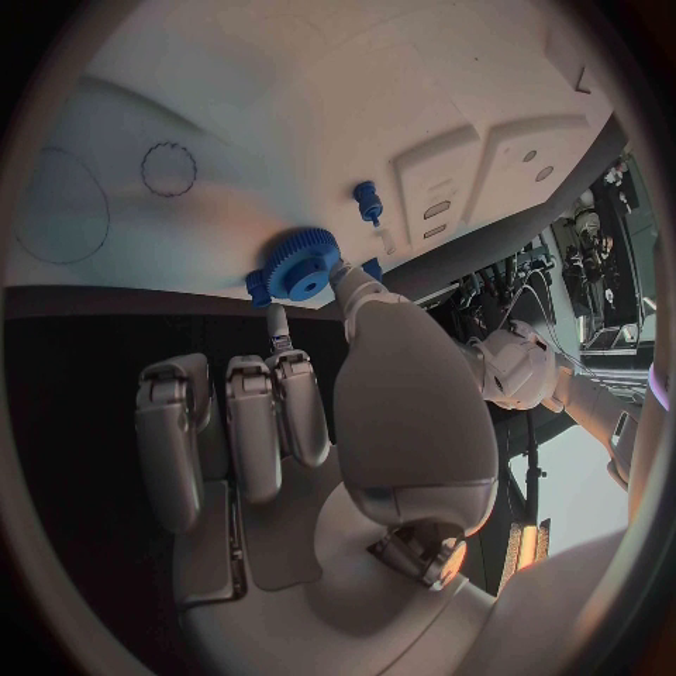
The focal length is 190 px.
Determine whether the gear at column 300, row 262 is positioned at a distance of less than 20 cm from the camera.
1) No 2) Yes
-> 2
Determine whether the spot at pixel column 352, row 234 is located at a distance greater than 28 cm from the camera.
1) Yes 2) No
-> 2
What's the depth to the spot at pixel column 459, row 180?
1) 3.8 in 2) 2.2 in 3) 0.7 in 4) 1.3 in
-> 1
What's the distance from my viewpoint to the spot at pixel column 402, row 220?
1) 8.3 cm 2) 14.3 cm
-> 2
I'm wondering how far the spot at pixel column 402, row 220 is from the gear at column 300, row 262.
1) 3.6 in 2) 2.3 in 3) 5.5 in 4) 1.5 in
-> 1
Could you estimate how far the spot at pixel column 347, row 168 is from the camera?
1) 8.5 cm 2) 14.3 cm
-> 1
